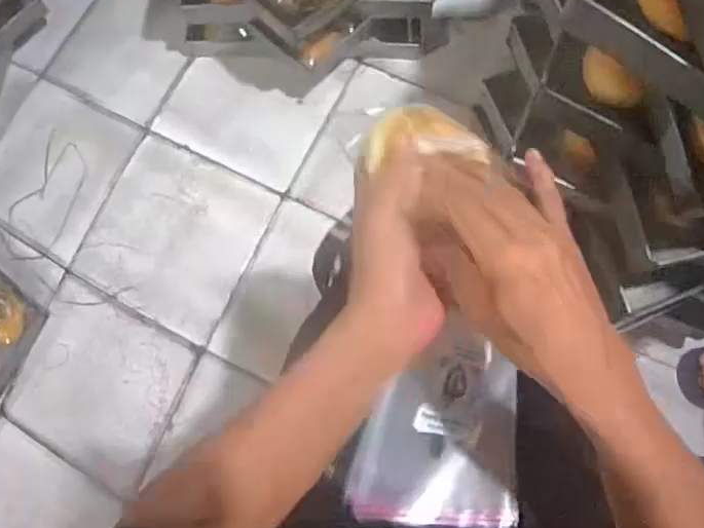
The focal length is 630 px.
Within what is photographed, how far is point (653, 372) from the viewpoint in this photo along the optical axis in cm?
103.3

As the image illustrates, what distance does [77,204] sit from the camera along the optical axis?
1095mm

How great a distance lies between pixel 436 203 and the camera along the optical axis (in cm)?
39.4

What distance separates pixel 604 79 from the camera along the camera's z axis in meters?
0.647

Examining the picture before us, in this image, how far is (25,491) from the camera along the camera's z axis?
96.2 centimetres

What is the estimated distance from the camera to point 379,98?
114.1 cm

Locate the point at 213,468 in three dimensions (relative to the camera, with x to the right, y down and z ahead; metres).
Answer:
(-0.089, 0.132, 0.384)

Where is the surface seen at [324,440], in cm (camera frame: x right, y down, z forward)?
(-1.9, 11.6, 40.3)

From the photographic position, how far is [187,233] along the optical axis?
1.081 meters

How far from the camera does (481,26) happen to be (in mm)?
1182

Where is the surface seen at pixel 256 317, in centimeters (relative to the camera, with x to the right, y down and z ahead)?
(-16.0, 9.1, 105.5)

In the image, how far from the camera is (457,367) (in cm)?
53.5
